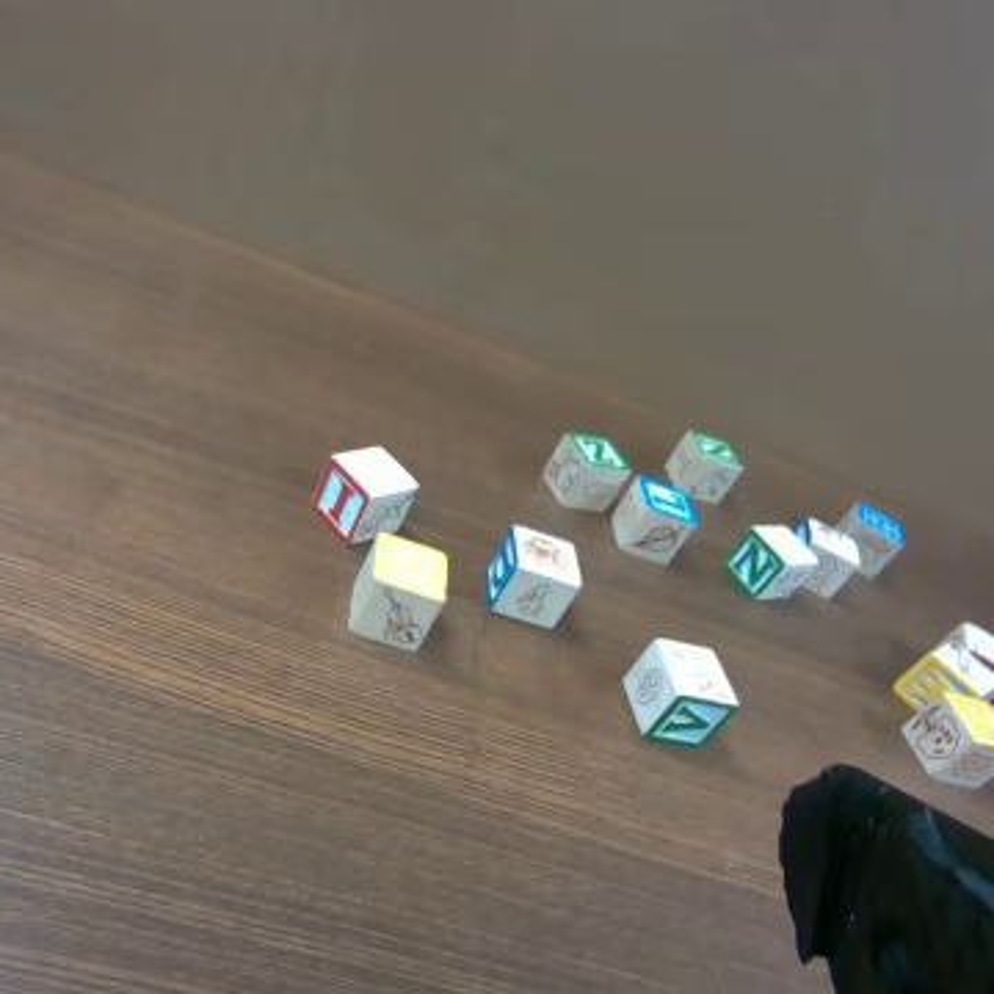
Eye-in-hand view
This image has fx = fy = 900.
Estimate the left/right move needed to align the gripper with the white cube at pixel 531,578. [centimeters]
About 6.4 cm right, I think.
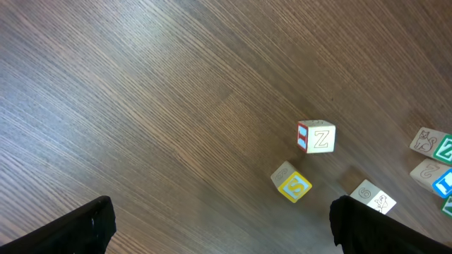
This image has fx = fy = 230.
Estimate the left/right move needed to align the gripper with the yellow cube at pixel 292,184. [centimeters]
About 7.3 cm right, I think.
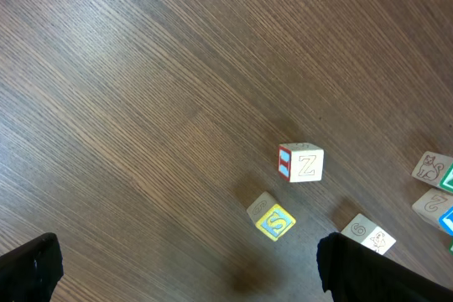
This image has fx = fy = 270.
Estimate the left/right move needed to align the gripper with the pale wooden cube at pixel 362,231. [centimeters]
About 17.2 cm right, I think.
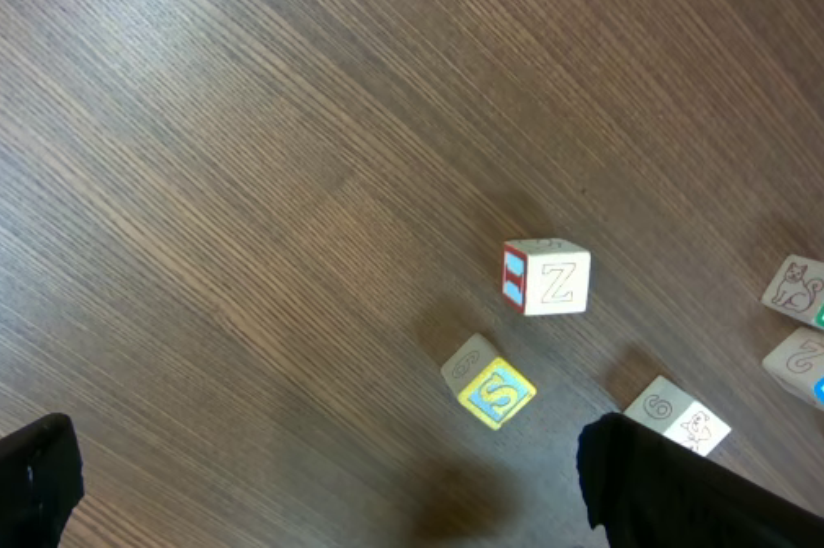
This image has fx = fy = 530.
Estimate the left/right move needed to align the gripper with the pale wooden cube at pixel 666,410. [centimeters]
About 17.2 cm right, I think.
